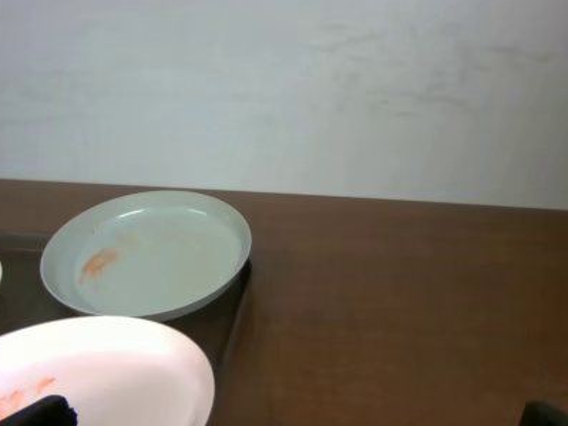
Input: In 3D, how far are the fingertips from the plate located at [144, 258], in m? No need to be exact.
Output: 0.39 m
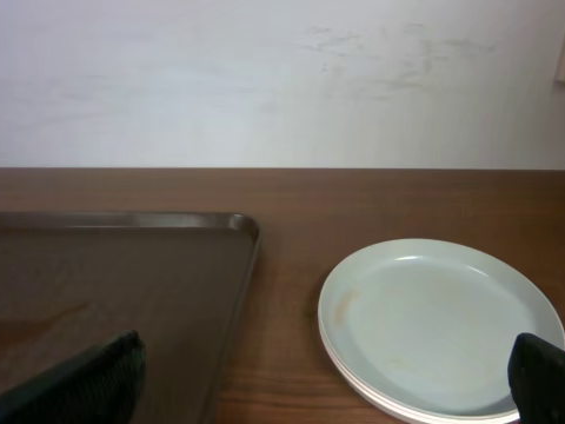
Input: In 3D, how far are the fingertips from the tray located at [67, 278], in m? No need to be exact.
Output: 0.39 m
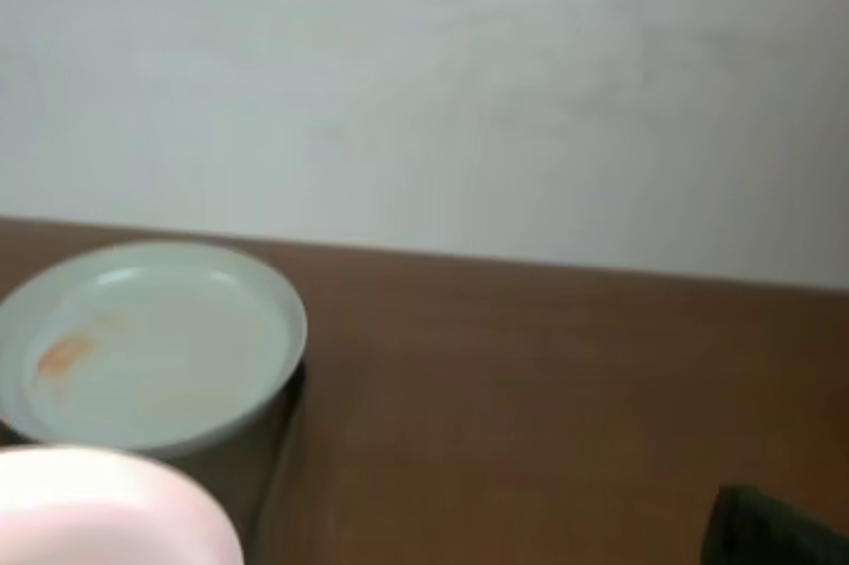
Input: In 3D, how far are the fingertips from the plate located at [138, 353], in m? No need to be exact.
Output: 0.40 m
